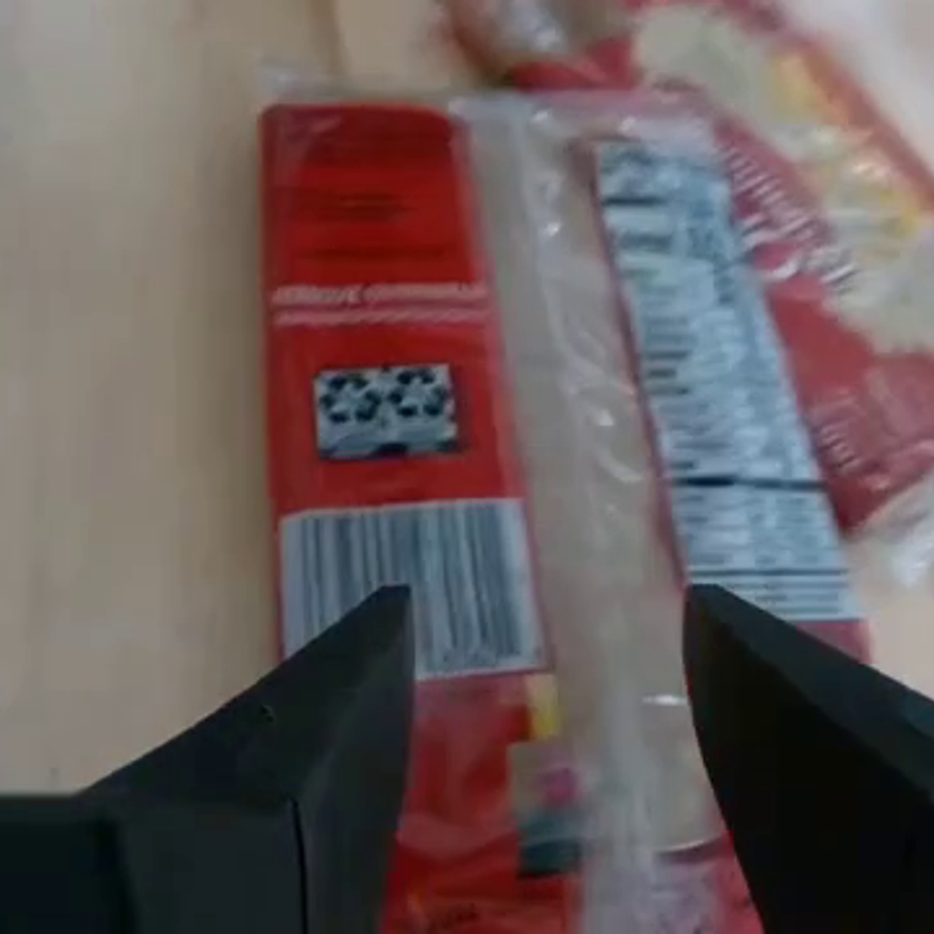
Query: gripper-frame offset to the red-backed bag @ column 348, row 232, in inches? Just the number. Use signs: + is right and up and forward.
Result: (-1.3, 1.7, 2.2)
